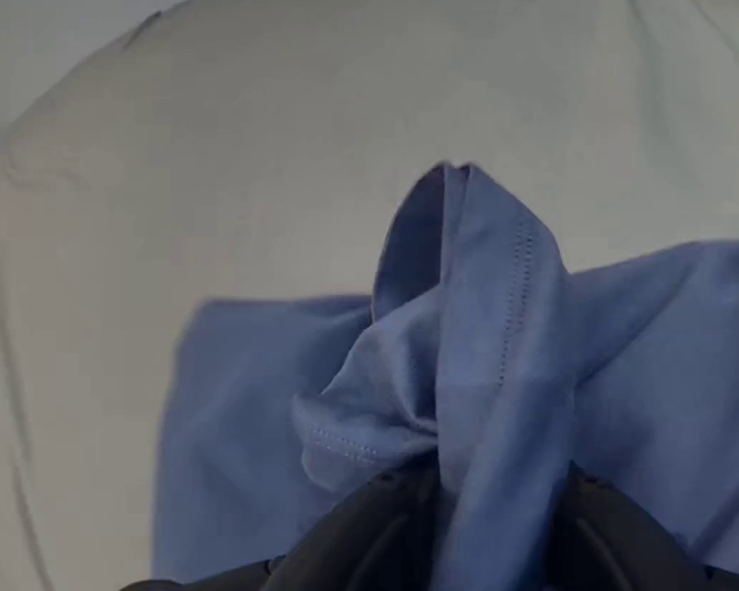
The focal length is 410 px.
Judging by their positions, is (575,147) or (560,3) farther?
(560,3)

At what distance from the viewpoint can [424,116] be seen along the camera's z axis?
0.22 m

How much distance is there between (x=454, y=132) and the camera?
0.20 metres

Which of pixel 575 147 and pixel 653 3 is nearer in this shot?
pixel 575 147

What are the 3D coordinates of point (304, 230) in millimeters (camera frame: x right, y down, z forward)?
(-32, -30, 193)

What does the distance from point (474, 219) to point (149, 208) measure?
0.754 ft

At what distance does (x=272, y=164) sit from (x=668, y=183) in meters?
0.21

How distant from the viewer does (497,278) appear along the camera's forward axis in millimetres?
114

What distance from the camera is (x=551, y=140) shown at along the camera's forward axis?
0.603 feet

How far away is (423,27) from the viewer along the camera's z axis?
11.80 inches

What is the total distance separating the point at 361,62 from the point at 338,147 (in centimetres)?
11.0

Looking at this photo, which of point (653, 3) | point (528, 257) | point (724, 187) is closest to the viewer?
point (528, 257)

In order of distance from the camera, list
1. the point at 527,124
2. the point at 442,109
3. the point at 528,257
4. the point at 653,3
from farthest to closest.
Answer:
1. the point at 653,3
2. the point at 442,109
3. the point at 527,124
4. the point at 528,257

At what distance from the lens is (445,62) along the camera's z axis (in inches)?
10.01

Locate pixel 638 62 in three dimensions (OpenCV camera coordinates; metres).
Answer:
(0.177, -0.169, 0.210)

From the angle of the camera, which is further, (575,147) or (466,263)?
(575,147)

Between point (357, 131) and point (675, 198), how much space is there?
174mm

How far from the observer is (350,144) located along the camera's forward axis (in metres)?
0.22

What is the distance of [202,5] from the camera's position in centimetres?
62.1

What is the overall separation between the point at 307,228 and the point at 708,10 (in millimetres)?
461

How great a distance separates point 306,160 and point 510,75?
0.458ft

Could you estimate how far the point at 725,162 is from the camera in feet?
0.48

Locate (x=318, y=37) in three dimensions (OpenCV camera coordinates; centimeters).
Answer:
(-6.2, -23.5, 33.6)
